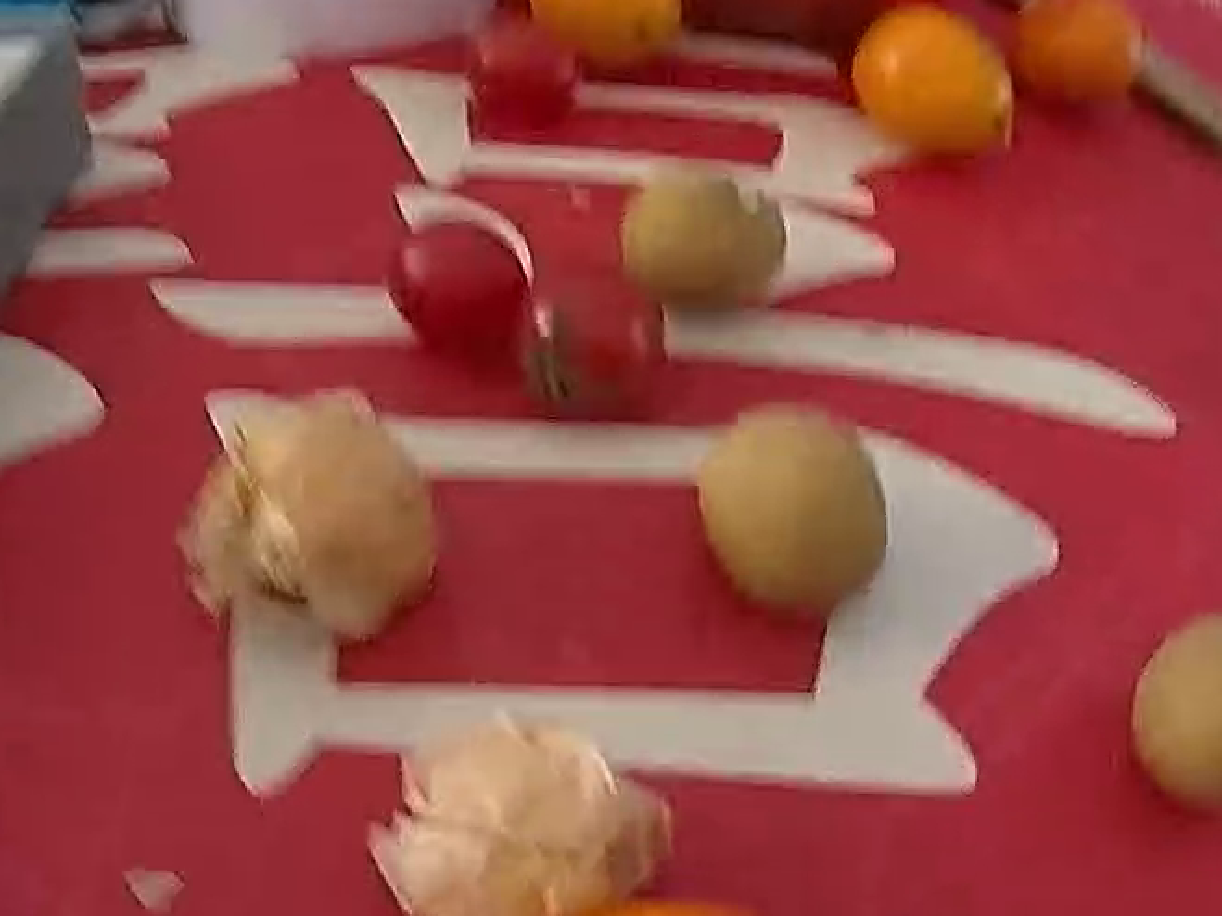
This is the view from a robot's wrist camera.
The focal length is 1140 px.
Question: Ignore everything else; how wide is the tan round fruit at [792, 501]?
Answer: 2.4 cm

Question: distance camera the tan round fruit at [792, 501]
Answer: 14.3 cm

